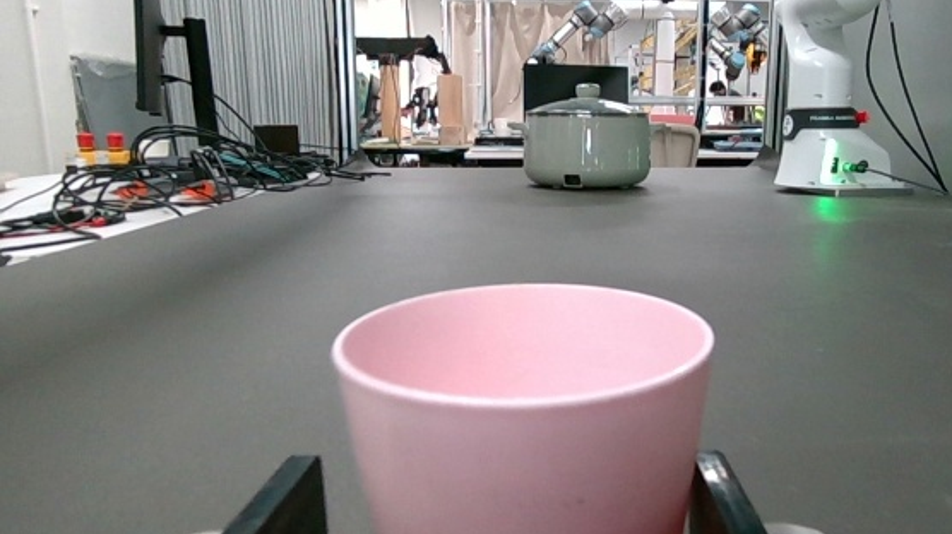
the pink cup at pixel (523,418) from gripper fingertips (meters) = 0.072
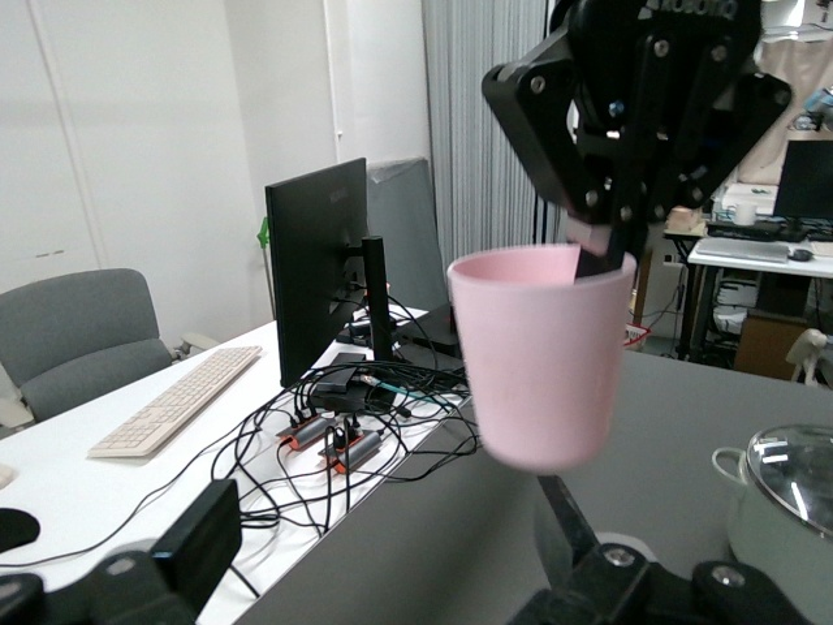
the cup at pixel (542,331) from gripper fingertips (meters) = 0.113
